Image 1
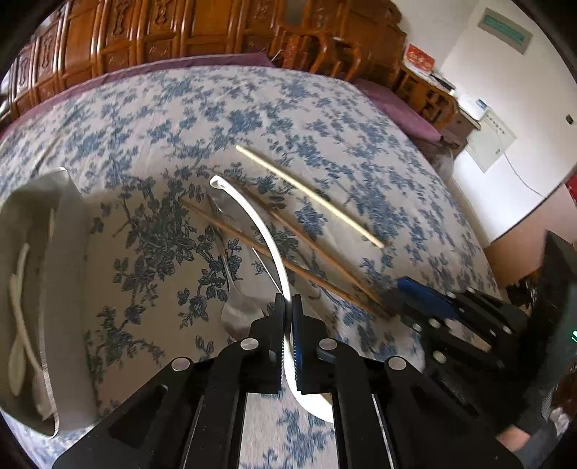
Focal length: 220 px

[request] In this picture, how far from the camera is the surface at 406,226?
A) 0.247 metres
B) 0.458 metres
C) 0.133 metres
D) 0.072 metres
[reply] A)
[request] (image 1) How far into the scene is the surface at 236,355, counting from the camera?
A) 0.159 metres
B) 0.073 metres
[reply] B)
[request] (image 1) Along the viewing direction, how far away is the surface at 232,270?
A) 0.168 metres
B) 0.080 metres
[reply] A)
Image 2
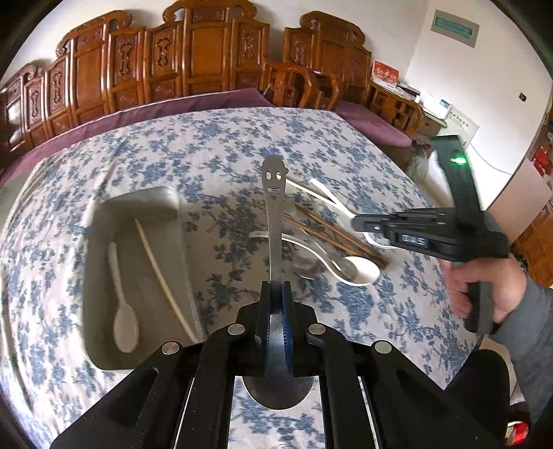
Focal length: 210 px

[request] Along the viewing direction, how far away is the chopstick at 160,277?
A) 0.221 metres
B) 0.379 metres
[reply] A)
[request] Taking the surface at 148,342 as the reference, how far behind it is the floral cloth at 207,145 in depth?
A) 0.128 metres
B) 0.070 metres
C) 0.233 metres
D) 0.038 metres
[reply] C)
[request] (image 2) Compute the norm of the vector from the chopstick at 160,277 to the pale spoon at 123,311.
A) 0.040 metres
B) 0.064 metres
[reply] B)
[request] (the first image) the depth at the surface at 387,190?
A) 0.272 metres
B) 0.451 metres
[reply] A)
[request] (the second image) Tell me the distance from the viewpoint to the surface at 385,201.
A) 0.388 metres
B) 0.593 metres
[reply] A)
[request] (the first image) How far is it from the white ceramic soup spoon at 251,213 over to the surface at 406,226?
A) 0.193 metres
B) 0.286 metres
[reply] A)
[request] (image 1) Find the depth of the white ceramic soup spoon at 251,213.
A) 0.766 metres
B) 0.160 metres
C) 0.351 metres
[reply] B)
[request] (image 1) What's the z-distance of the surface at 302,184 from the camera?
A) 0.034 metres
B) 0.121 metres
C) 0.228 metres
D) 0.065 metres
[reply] C)
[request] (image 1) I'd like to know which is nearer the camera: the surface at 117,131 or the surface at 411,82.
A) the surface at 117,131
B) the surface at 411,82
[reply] A)
